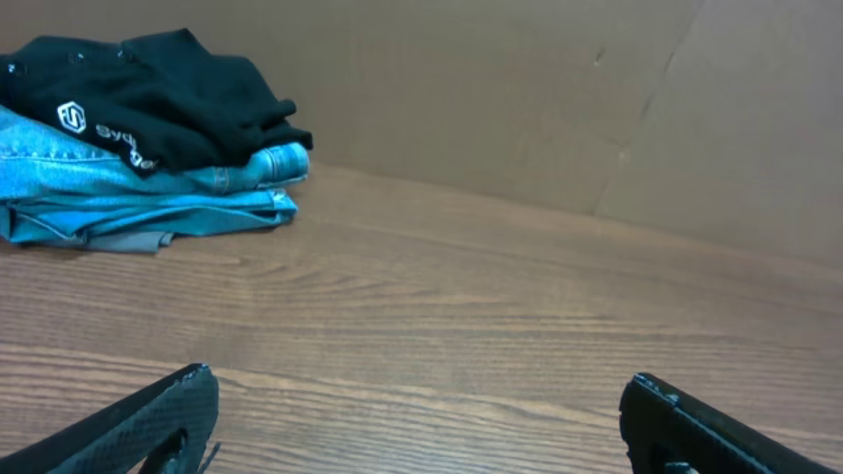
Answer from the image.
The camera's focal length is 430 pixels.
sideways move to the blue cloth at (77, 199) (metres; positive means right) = -0.260
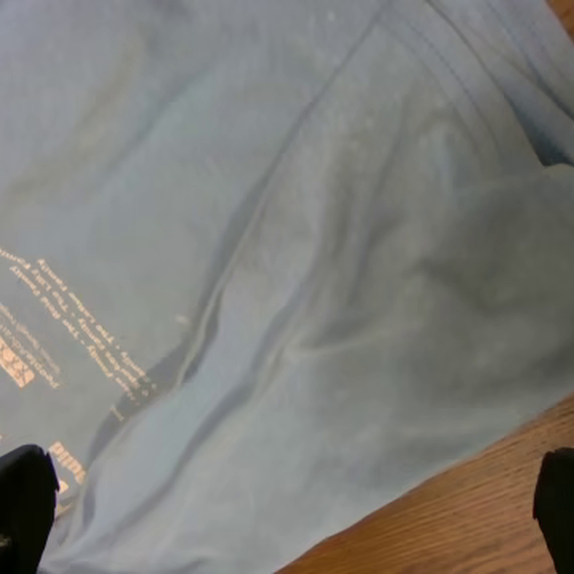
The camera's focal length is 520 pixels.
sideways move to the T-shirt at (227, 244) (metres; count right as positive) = -0.033
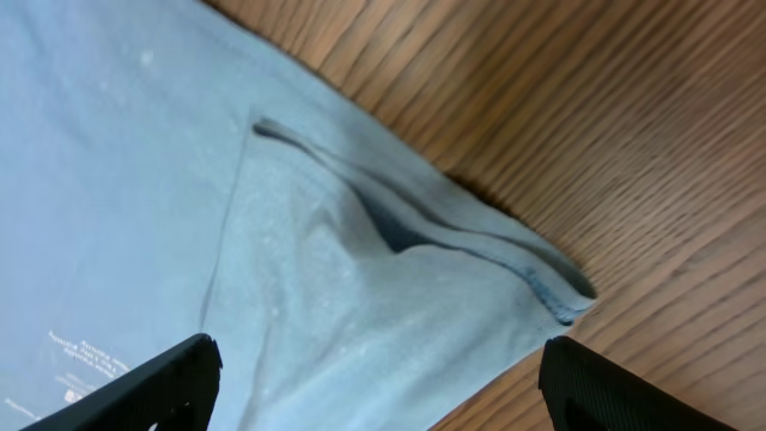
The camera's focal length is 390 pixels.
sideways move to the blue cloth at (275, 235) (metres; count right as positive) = -0.052
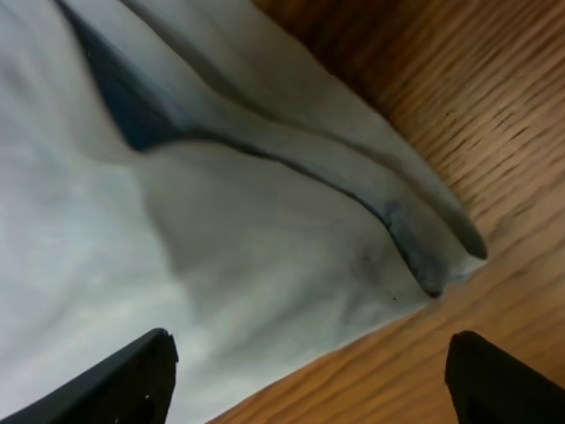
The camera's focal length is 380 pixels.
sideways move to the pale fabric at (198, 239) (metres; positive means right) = -0.034
